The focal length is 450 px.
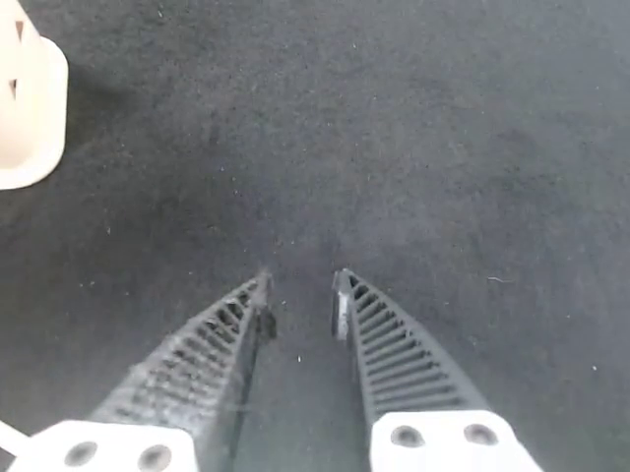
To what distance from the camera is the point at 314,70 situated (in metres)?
0.20

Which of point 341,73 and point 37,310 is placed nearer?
point 37,310

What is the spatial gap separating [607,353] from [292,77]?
0.552 feet

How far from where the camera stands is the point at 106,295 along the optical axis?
16.7 centimetres

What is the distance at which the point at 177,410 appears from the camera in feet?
0.28

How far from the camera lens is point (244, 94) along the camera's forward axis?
0.20 metres

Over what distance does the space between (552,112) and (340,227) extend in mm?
110

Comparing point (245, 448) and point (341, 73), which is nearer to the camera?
point (245, 448)

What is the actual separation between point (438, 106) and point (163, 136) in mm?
120

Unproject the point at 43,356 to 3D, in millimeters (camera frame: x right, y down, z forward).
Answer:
(-94, 45, 159)

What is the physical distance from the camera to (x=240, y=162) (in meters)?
0.19

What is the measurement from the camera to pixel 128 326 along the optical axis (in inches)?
6.43

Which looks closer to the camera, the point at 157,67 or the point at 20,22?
the point at 20,22

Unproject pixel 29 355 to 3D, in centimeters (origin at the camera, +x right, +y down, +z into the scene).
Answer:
(-9.9, 4.5, 15.9)

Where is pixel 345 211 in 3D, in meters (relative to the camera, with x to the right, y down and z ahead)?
(0.014, -0.007, 0.181)

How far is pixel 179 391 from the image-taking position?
0.09 metres

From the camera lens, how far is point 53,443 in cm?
7.3

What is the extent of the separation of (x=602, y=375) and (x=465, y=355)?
0.168 feet

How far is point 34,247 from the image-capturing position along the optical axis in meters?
0.17

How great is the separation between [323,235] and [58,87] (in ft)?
0.42

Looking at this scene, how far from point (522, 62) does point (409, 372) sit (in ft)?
0.57
